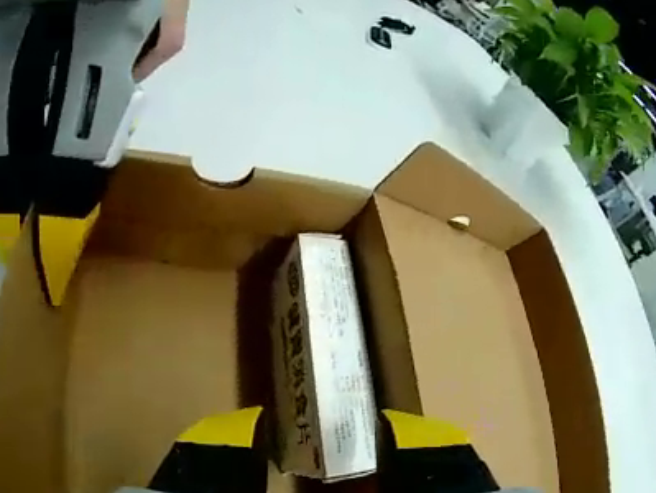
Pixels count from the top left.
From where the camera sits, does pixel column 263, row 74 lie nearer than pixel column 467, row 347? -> no
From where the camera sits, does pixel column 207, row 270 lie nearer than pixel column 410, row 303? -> no
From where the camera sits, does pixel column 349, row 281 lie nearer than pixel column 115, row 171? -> no
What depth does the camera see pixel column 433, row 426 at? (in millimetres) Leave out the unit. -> 91
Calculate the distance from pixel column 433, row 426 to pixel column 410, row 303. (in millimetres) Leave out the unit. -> 63
